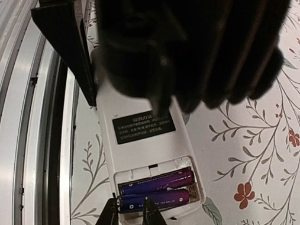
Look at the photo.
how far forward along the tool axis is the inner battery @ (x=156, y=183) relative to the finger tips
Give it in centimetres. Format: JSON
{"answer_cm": 2}

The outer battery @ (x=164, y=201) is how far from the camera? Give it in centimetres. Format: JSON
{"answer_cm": 10}

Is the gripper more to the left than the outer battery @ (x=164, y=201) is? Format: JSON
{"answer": true}

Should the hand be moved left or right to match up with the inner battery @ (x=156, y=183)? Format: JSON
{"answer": "right"}

